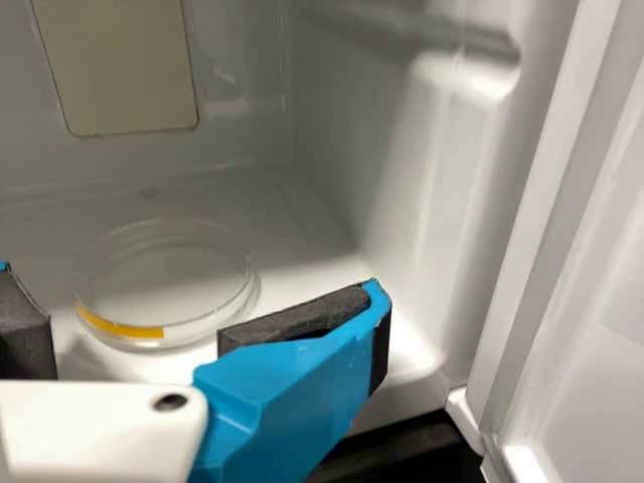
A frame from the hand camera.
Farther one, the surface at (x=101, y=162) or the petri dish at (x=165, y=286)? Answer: The surface at (x=101, y=162)
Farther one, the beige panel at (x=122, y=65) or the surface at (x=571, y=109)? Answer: The beige panel at (x=122, y=65)
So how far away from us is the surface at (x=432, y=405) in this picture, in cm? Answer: Approx. 22.9 centimeters
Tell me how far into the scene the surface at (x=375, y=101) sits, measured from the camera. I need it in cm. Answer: Approx. 24.2 centimeters
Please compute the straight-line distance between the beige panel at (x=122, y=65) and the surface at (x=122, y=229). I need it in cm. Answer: Approx. 11.7 centimeters
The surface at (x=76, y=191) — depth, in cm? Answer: Approx. 35.6 centimeters
